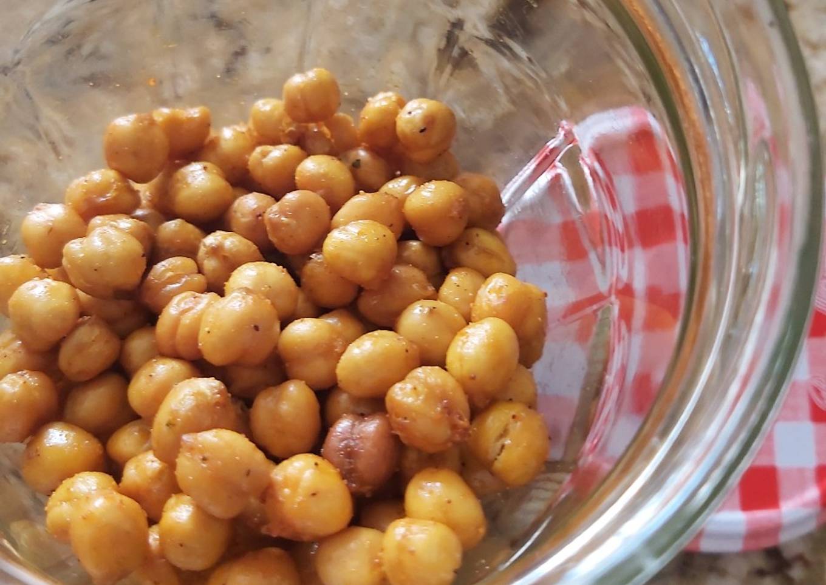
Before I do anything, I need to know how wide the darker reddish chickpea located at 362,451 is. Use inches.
About 0.4 inches, judging by the image.
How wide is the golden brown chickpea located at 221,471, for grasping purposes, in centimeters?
1.0 centimeters
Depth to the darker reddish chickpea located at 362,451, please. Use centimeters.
About 16.2 centimeters from the camera.
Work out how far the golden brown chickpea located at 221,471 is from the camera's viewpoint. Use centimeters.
About 15.4 centimeters from the camera.
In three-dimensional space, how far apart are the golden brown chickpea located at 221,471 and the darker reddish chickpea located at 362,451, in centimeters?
Roughly 1.9 centimeters in a straight line.
